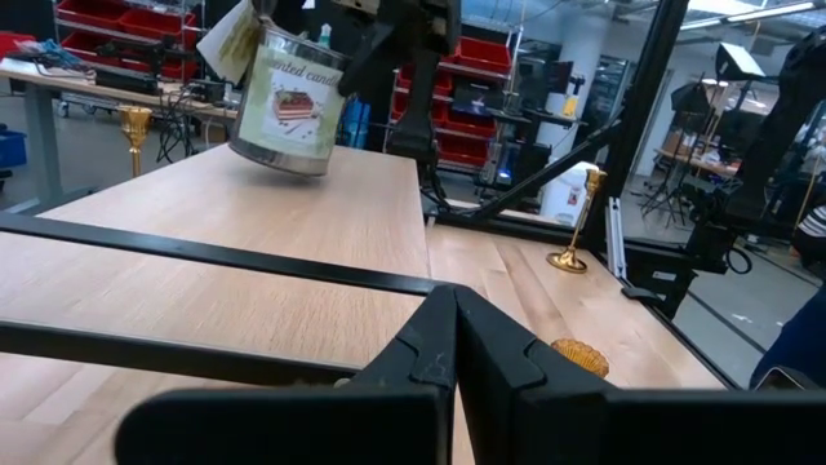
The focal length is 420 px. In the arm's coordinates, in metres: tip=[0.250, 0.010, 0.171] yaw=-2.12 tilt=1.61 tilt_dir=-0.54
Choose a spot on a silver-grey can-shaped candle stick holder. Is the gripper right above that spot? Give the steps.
Silver-grey can-shaped candle stick holder: at (287, 101)
Where the gripper would land: (424, 432)
Error right in the image ≈ -0.108 m
Error up in the image ≈ 0.205 m
Image right, in the arm's axes = (cos(yaw), sin(yaw)) = (cos(-2.12), sin(-2.12)) = (-0.522, -0.853)
Image up, in the arm's axes = (-sin(yaw), cos(yaw)) = (0.853, -0.522)
Move = error right · image right + error up · image up = -0.108 · (-0.522, -0.853) + 0.205 · (0.853, -0.522) = (0.231, -0.015) m
Target = tip + move = (0.250, 0.010) + (0.231, -0.015) = (0.481, -0.005) m
Length of the move = √(0.231² + (-0.015)²) = 0.231 m
Lined up (within 0.02 m)? 0.231 ≥ 0.02, so no
